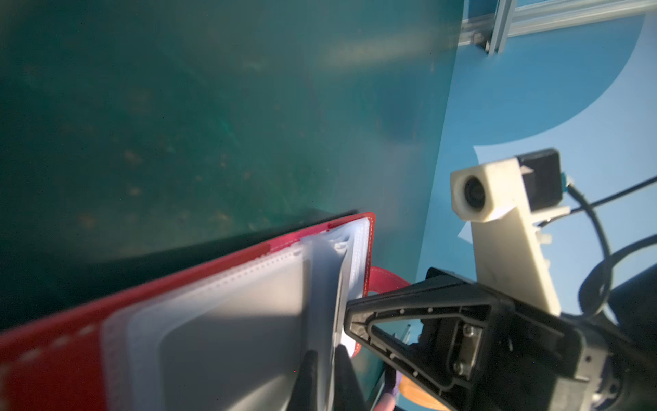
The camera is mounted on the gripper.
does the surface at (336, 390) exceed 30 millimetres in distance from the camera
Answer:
yes
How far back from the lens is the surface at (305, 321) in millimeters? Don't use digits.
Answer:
one hundred millimetres
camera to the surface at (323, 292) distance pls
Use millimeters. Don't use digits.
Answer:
one hundred eight millimetres
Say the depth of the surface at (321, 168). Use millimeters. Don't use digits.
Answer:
one hundred millimetres
